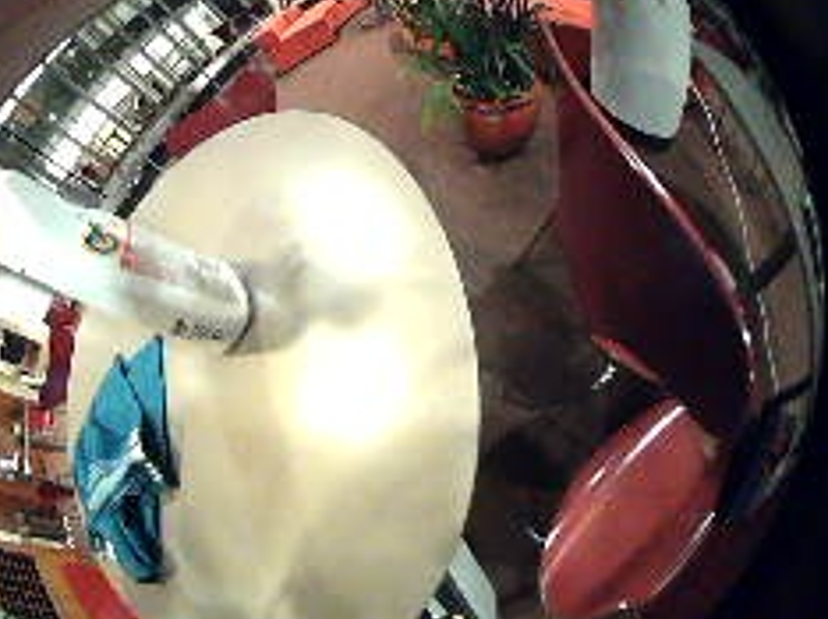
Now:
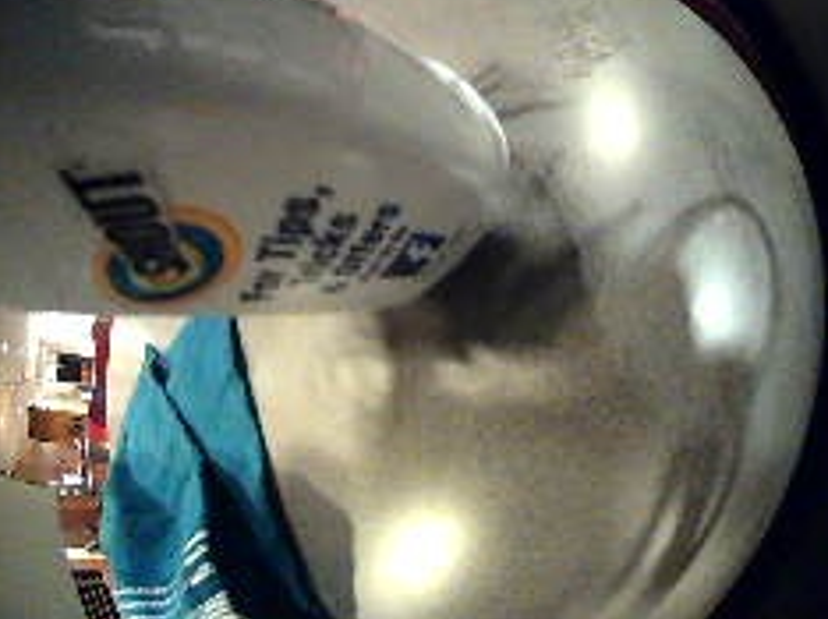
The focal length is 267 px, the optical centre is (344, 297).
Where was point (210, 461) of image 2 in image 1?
[145, 409]
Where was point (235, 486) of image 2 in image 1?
[153, 417]
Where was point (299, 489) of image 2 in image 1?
[173, 416]
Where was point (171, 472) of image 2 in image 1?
[126, 417]
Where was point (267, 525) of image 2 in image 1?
[161, 430]
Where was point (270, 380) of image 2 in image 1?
[171, 377]
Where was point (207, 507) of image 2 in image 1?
[140, 423]
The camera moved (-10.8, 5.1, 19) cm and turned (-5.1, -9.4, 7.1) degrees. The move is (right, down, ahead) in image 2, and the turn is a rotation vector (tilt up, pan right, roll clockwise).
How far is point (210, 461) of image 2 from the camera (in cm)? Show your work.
Same point in image 1: (145, 409)
Lens distortion: too large to triangulate
Depth: about 11.4 cm
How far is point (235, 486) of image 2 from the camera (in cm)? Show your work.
Same point in image 1: (153, 417)
Lens distortion: too large to triangulate
Depth: about 9.9 cm
